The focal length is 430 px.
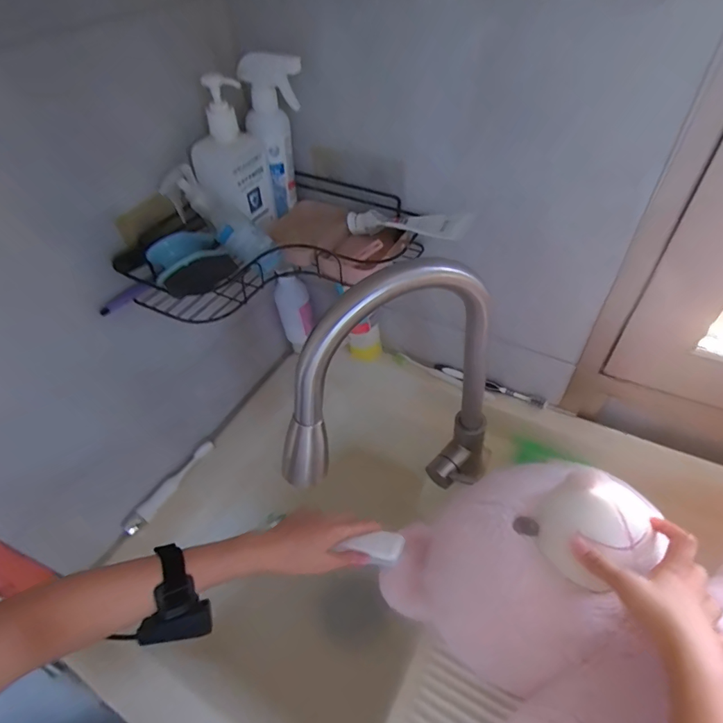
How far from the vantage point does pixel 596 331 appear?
0.557 metres

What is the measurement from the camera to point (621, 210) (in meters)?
0.558

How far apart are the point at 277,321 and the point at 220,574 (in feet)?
1.548

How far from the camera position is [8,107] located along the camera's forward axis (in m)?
0.482

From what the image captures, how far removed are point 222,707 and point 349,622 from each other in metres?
0.198

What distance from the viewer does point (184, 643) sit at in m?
0.590

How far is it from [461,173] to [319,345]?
32.8 cm

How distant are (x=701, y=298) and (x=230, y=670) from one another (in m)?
0.759

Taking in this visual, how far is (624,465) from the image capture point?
2.054 feet

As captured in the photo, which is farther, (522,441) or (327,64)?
(522,441)

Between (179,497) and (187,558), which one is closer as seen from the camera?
(187,558)

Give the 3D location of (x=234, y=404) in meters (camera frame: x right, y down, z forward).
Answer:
(-0.230, 0.077, 0.774)

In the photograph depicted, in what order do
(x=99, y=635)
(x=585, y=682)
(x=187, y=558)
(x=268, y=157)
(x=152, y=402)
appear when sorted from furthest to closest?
(x=152, y=402) → (x=268, y=157) → (x=187, y=558) → (x=99, y=635) → (x=585, y=682)

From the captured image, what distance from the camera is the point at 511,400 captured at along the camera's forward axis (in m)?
0.698

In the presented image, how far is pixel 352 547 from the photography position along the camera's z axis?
1.738 ft

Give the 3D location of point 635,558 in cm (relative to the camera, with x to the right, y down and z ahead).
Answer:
(25.1, 18.1, 39.4)

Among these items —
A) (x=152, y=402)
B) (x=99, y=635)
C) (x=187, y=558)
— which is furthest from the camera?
(x=152, y=402)

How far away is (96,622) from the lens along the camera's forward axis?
16.01 inches

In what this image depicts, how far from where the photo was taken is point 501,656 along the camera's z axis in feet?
1.309

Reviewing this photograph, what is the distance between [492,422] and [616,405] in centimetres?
18.1

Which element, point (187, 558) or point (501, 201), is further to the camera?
point (501, 201)

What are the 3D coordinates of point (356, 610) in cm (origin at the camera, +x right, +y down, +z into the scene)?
(-0.7, 37.4, 64.5)

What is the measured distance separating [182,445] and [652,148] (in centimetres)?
76.8
